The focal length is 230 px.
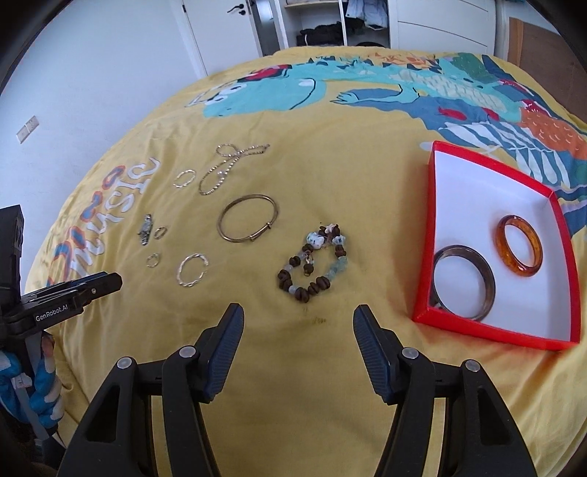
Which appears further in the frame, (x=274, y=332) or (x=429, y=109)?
(x=429, y=109)

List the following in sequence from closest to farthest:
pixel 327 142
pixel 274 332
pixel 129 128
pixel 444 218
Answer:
pixel 274 332, pixel 444 218, pixel 327 142, pixel 129 128

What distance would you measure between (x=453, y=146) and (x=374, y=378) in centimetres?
26.3

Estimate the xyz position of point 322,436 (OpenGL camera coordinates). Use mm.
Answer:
(17, -131, -119)

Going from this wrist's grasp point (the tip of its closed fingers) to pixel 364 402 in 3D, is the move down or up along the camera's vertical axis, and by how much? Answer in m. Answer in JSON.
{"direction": "down", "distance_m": 0.070}

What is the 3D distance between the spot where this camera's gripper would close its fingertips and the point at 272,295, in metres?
0.062

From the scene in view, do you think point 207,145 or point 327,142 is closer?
point 327,142

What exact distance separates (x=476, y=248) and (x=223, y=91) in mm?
739

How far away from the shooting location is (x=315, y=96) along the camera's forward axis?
39.3 centimetres

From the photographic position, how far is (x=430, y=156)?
221 mm

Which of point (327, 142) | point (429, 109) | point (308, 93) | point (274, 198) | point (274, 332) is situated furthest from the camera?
point (308, 93)

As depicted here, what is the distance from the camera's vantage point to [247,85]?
531 millimetres

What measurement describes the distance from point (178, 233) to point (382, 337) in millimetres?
250

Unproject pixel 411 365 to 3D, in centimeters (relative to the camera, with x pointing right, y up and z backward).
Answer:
(4.0, -4.1, -6.6)

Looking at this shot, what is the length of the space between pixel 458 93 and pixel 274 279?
0.629 meters

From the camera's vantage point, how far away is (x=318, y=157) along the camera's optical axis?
0.898ft

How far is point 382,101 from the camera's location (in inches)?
13.51

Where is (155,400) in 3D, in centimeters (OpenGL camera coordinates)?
(-13.1, -13.7, -14.1)

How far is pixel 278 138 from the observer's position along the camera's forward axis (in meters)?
0.313

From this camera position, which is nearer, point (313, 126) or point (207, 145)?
point (313, 126)

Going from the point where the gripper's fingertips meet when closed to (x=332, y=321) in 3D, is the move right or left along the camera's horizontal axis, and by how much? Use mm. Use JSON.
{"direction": "right", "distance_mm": 24}

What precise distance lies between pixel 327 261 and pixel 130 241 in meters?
0.269

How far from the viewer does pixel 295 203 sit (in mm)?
239

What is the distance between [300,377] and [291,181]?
0.207m

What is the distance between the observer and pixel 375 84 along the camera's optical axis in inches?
15.62

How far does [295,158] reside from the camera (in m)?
0.281

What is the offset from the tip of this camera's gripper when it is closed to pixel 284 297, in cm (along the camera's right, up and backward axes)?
(-1.3, -0.2, -5.4)
